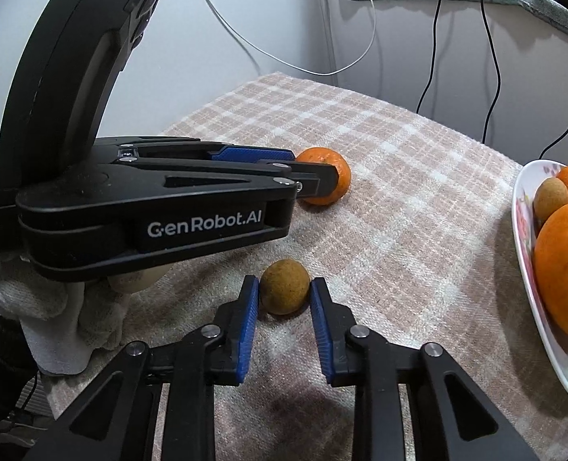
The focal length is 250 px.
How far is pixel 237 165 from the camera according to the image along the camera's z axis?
83 mm

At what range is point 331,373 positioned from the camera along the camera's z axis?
2.58 inches

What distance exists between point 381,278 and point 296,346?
0.057 metres

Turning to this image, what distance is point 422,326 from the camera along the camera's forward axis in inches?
4.10

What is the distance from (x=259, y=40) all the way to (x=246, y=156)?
0.314 metres

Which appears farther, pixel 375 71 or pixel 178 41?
pixel 375 71

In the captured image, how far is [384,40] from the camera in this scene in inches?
12.08

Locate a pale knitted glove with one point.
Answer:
(57, 313)

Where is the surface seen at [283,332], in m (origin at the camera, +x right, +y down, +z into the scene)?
(0.000, 0.052, 0.117)

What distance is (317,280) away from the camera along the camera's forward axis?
117 millimetres

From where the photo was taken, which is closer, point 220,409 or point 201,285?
point 220,409

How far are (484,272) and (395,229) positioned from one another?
0.064 m

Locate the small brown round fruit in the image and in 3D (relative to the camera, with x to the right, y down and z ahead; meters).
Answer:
(285, 291), at (0.001, 0.028, 0.114)

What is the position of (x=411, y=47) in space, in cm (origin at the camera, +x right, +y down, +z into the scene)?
(21.0, -29.5, 28.1)

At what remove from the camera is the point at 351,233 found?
0.145m

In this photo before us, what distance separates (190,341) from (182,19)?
358 millimetres

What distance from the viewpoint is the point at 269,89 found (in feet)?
0.978

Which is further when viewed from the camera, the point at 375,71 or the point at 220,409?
the point at 375,71

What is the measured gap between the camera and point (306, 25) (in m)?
0.337
